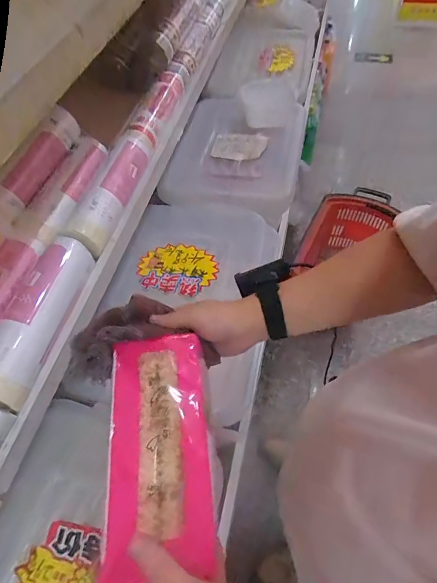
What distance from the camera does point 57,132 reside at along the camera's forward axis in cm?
58.1

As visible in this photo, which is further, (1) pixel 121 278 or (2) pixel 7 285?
(1) pixel 121 278

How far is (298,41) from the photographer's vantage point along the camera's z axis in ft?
3.96

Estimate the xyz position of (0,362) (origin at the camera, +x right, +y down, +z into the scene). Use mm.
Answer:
(-263, 86, 419)

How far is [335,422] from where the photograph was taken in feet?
1.04

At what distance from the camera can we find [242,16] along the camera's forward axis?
1010 millimetres

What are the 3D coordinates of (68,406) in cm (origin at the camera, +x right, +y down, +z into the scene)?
(-23.1, 17.8, 53.5)

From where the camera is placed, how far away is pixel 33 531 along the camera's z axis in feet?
1.62

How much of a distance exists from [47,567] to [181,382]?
12.61 inches

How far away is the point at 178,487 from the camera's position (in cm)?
32.1

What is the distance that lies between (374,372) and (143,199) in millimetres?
486

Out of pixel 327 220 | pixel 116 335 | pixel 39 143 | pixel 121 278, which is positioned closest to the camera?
pixel 116 335

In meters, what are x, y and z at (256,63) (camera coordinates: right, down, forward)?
(0.123, -0.742, 1.130)

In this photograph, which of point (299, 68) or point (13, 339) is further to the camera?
point (299, 68)

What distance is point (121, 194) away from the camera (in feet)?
1.92

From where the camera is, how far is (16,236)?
1.646ft

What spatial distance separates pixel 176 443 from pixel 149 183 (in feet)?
1.59

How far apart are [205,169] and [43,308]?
491 mm

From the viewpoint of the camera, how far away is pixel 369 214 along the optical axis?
1465 millimetres

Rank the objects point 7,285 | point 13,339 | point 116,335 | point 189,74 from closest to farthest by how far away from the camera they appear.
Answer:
point 116,335 → point 13,339 → point 7,285 → point 189,74

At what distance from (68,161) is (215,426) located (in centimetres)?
51.0

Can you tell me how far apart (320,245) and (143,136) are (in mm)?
1181

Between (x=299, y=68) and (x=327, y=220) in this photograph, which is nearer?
(x=299, y=68)
